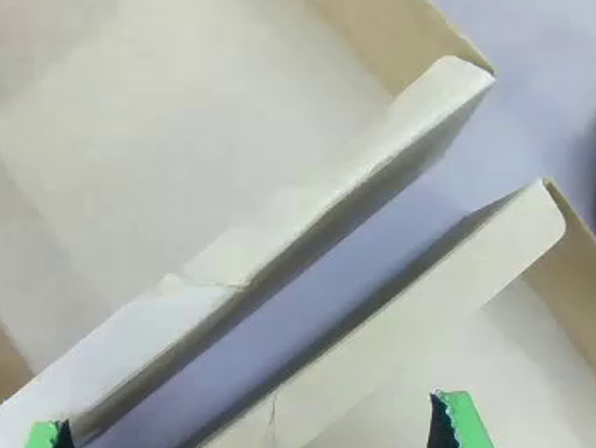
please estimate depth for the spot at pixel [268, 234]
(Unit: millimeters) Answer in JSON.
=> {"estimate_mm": 156}
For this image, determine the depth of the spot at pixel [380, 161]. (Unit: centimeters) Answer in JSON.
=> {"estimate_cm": 15.7}
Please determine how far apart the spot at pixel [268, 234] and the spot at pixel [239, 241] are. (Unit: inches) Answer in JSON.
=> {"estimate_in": 0.3}
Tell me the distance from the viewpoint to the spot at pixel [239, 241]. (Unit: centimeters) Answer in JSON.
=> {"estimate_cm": 15.7}
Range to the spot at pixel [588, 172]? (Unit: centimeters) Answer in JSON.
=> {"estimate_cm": 24.0}
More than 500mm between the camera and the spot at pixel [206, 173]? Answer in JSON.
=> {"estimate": false}
